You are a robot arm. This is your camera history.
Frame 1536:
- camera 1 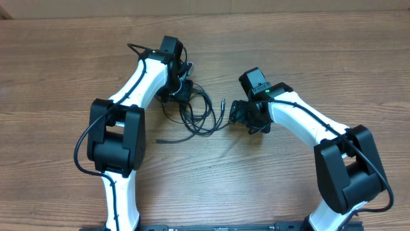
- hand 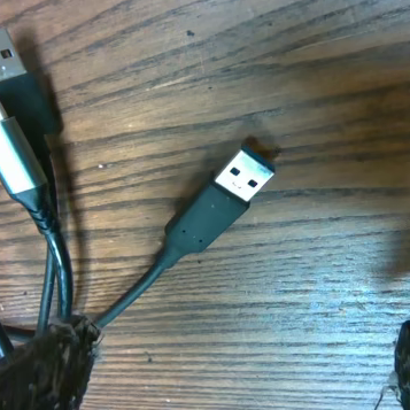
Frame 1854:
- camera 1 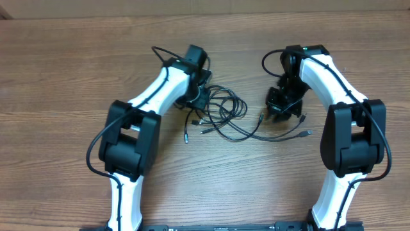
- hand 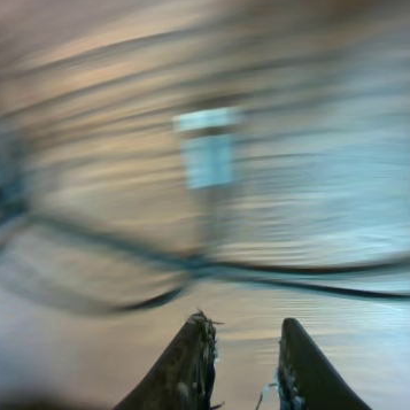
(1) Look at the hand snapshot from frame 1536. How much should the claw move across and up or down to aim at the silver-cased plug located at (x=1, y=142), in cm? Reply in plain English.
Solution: Just 7.1 cm left and 4.3 cm up.
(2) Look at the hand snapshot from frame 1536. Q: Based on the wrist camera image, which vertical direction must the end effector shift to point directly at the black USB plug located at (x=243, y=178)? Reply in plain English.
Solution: Needs to go up.
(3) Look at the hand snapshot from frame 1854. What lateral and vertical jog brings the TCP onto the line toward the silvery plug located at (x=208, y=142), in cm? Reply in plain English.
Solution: Correction is 1.4 cm left and 3.9 cm up.
